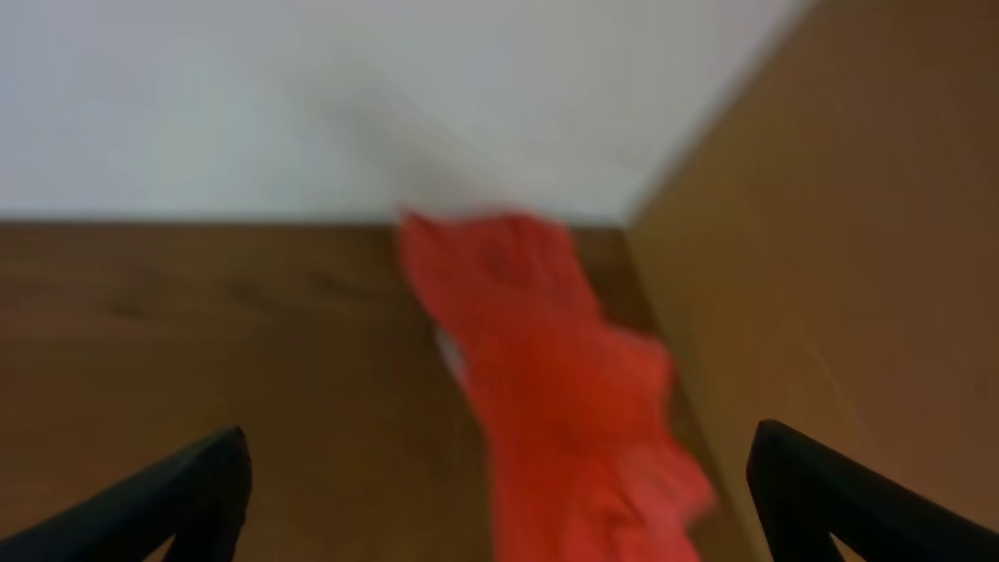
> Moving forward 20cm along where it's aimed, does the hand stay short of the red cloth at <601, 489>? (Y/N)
Y
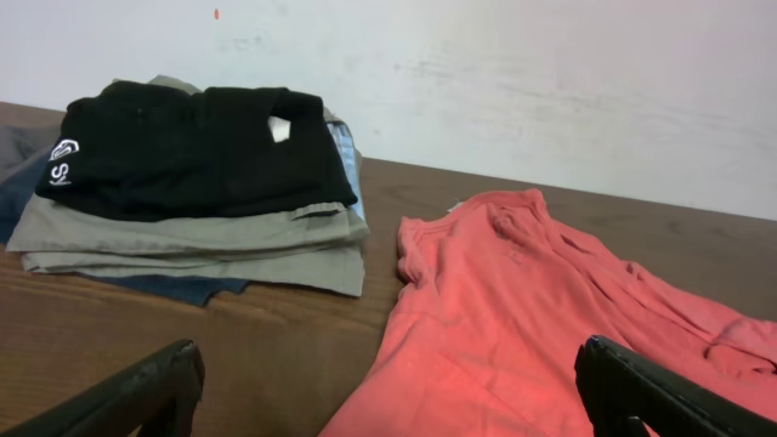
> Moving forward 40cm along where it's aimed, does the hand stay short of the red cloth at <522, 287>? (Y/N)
N
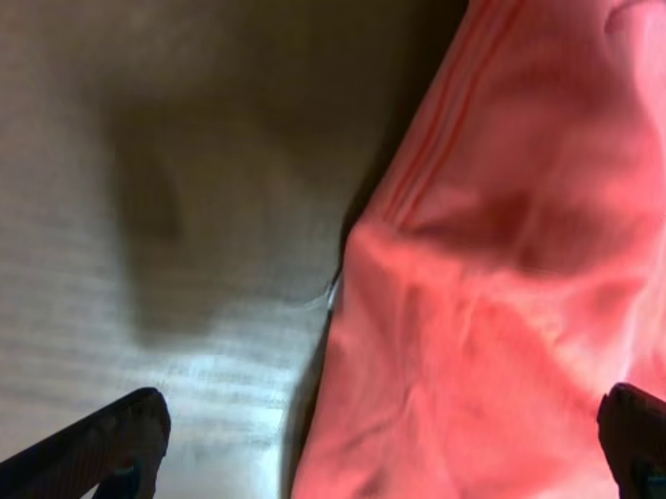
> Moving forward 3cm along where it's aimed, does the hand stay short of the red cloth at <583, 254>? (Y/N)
Y
